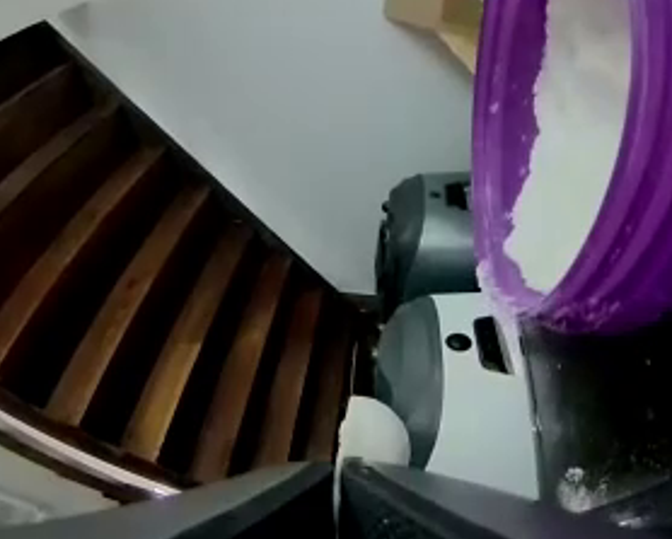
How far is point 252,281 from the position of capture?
5.887 feet

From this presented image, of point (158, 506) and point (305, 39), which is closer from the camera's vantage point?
point (158, 506)

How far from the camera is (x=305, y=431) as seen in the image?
1690 millimetres

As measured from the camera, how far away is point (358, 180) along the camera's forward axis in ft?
5.286

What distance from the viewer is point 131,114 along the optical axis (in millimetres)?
1437

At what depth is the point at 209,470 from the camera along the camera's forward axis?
3.933 ft

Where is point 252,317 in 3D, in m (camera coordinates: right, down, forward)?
(-0.389, 0.224, 1.662)

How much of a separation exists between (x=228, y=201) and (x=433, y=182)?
3.238 feet

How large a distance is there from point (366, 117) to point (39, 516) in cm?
209.3

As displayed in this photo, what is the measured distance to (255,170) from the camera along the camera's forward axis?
5.351 feet

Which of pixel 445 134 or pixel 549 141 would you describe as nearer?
pixel 549 141

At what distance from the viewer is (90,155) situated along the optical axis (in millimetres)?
1267

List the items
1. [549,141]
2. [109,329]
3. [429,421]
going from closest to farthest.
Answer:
[549,141], [429,421], [109,329]

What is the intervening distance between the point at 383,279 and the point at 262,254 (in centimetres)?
83.5

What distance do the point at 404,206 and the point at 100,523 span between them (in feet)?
4.094

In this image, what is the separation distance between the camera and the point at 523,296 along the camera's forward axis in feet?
0.461

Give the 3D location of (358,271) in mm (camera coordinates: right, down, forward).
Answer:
(127, 13, 1994)

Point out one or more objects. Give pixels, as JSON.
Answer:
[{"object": "tub", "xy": [641, 102]}, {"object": "scoop", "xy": [373, 436]}]
